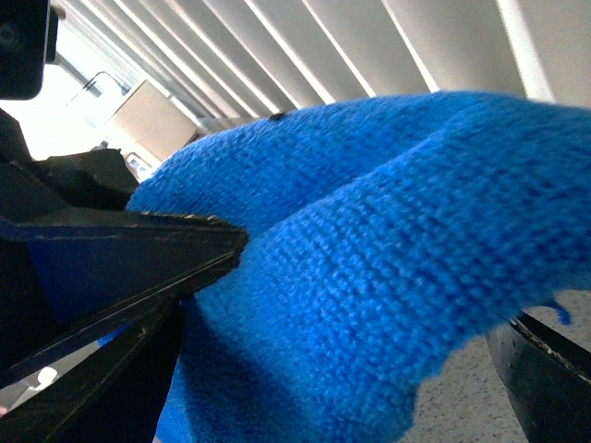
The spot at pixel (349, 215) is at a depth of 7.0 cm.
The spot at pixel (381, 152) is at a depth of 7.9 cm.
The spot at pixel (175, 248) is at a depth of 9.5 cm.
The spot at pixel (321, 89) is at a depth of 73.4 cm.
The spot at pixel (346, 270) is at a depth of 6.6 cm.
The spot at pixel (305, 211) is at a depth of 8.2 cm.
